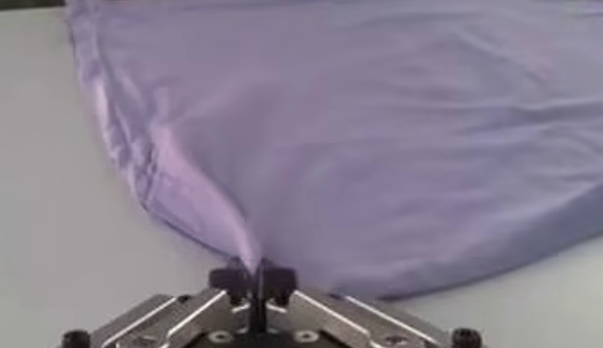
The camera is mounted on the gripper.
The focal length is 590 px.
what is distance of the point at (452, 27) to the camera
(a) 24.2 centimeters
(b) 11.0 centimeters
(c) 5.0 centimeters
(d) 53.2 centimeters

d

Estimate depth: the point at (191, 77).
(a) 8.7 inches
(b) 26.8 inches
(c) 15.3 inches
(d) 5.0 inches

c

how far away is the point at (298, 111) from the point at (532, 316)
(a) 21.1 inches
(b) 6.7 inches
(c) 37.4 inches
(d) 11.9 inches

b

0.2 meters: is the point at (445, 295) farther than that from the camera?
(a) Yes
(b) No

a

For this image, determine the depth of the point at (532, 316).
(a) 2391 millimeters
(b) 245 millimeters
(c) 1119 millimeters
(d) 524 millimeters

b

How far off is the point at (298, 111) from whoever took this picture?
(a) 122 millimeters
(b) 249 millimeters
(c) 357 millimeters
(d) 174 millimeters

c

